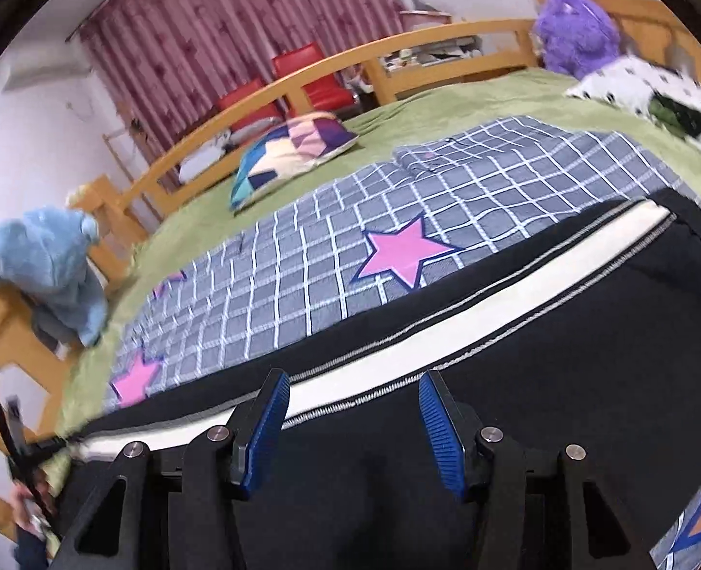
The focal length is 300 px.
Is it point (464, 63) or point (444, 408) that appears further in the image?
point (464, 63)

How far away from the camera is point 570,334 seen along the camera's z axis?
6.78 inches

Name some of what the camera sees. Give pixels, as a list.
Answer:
- purple plush toy (576, 29)

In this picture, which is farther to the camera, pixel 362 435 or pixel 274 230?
pixel 274 230

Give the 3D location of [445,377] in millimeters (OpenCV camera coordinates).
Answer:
(67, 65, 197)

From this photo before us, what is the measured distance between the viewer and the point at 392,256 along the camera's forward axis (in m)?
0.338

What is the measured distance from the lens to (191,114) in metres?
1.848

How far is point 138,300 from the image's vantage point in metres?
0.661

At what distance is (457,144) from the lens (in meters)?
0.496

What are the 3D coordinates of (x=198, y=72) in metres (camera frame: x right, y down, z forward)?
(-1.167, -1.661, 1.653)

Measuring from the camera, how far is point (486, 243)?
295mm

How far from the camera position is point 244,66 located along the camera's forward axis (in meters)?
1.694

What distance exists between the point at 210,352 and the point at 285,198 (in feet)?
1.311

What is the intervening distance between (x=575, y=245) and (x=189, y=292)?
0.562 m

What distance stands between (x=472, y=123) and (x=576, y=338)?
1.915 ft

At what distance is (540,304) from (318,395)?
18.9 cm

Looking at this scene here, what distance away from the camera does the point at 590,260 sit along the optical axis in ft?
0.615

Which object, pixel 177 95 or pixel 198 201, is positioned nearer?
pixel 198 201
